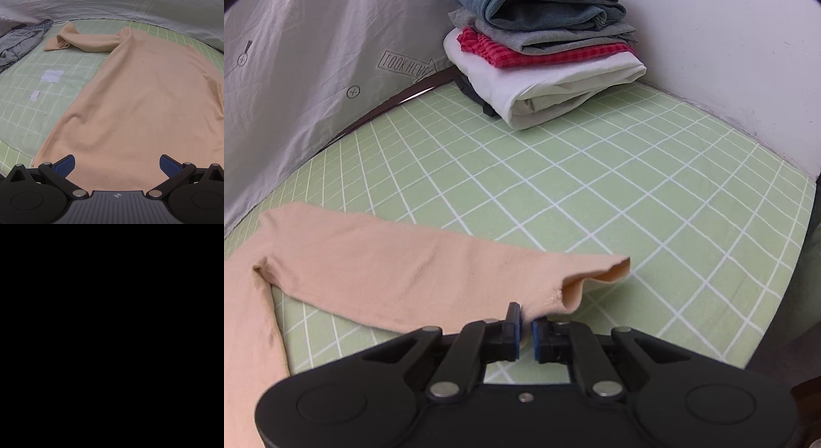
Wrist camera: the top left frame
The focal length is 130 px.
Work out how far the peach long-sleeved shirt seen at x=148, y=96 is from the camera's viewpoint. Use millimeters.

249 mm

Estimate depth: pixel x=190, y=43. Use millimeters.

392 mm

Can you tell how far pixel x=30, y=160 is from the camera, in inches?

7.5 in

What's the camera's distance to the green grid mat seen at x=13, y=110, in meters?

0.244 m

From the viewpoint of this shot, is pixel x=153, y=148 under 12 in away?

yes

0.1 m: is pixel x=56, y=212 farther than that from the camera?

no

